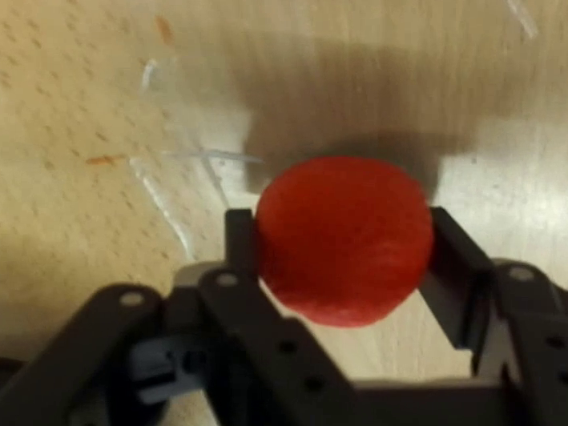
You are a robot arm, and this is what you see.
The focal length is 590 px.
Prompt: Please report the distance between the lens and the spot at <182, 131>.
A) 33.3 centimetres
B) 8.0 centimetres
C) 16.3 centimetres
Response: C

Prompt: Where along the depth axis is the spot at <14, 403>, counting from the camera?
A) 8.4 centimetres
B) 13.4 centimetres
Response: A

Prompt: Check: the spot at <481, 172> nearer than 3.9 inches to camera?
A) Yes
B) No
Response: B

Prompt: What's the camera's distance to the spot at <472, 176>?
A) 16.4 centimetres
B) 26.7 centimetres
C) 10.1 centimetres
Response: A

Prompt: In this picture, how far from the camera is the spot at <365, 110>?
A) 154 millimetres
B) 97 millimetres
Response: A

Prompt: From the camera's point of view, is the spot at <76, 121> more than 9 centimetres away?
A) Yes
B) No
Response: A

